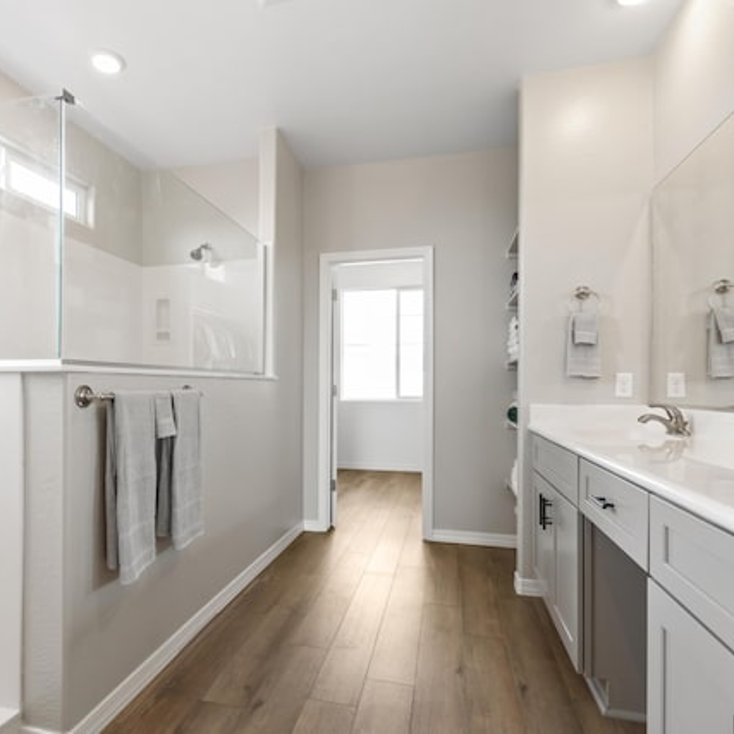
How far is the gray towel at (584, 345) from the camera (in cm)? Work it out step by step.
Endpoints: (582, 312), (582, 378)
Actual size: about 33.0 cm
Size in pixels = 378 - 312 = 66 px
Focal length: about 480 px
Distance from the camera = focal length * actual size / size in pixels = 480 * 33.0 / 66 = 240.0 cm
